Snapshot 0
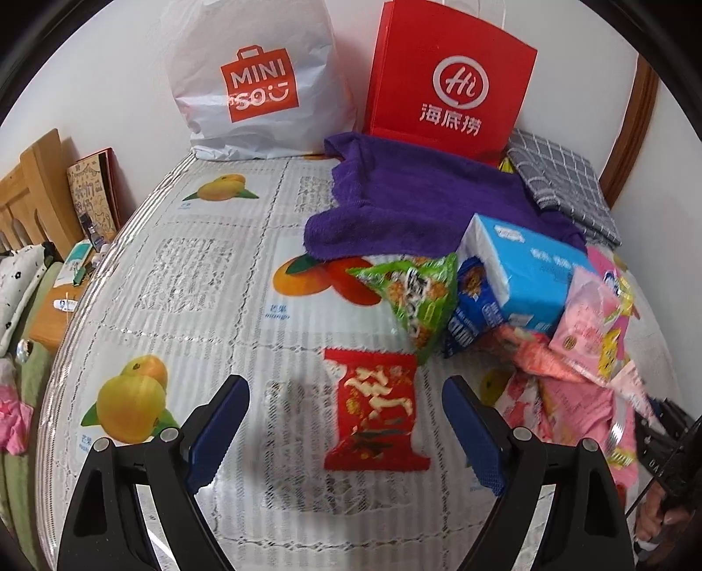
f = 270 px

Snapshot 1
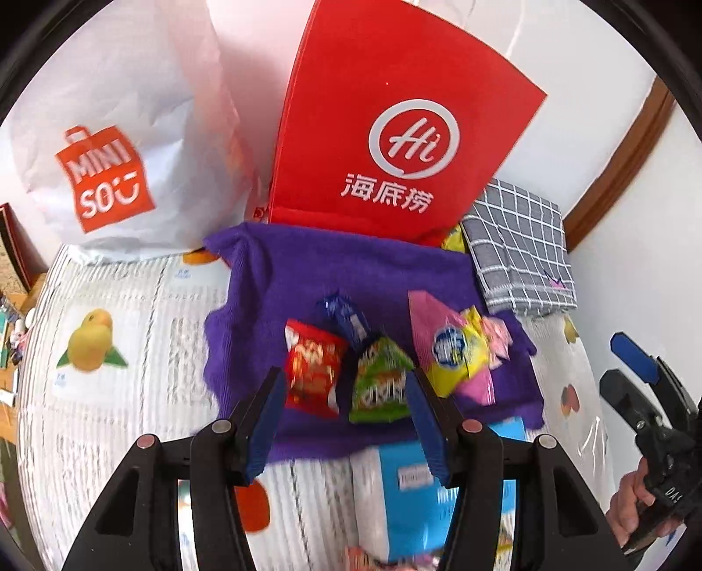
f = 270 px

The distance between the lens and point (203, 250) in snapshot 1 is 25.7 centimeters.
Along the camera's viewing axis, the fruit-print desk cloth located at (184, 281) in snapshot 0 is 18.6 centimeters out.
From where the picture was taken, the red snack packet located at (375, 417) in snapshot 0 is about 12.5 centimeters away.
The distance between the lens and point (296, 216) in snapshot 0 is 24.8 centimeters.
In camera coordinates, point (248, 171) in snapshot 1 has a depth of 23.7 centimeters.
